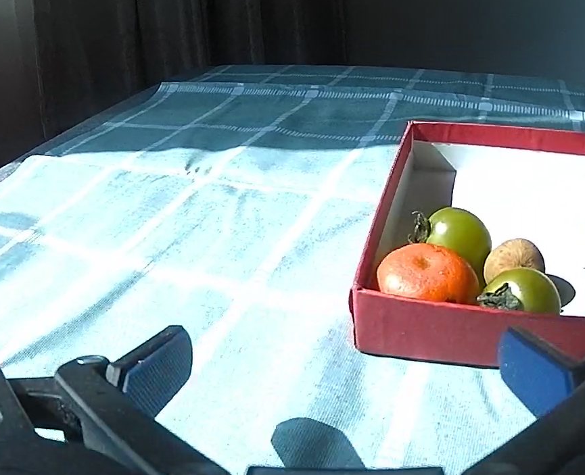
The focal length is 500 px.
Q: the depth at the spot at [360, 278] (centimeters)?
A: 19.6 cm
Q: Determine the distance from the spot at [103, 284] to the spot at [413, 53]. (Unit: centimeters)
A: 115.4 cm
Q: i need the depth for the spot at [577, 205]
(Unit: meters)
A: 0.281 m
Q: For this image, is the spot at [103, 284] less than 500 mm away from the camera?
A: Yes
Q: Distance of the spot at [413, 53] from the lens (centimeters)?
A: 121.4 cm
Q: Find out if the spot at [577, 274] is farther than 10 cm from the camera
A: Yes
